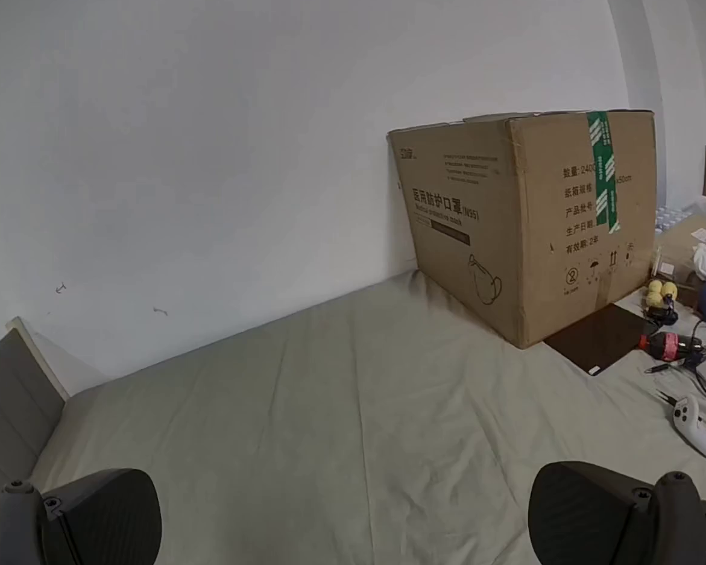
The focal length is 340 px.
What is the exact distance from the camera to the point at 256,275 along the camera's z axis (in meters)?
1.13

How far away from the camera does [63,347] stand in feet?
3.27

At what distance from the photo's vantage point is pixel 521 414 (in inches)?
22.04

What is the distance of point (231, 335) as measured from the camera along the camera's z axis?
118.1cm

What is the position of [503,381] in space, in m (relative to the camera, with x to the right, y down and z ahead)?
(0.314, 0.204, 0.651)

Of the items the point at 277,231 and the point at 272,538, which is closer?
the point at 272,538

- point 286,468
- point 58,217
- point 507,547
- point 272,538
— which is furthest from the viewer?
point 58,217

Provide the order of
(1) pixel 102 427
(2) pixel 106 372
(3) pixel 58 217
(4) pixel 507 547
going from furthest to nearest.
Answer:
(2) pixel 106 372 > (3) pixel 58 217 > (1) pixel 102 427 > (4) pixel 507 547

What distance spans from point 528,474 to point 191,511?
0.61 meters

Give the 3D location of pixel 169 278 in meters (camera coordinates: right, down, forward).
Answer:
(-0.617, -0.018, 1.051)

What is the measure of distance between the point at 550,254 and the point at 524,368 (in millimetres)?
249

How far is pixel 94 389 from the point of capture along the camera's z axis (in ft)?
3.39

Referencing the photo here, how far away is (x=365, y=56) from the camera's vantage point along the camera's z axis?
3.201 feet

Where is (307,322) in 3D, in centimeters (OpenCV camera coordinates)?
(-14.6, 13.0, 109.4)

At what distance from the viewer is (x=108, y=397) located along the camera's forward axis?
3.144 ft

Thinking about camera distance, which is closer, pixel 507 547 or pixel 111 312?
pixel 507 547

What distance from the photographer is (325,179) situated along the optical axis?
1.09m

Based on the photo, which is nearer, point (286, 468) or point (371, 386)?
point (286, 468)

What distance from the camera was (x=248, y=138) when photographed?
0.98 meters

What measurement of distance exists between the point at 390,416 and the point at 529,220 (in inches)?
18.64

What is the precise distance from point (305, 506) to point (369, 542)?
135mm

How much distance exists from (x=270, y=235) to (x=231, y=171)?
246 millimetres

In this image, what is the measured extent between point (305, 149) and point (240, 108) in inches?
9.59
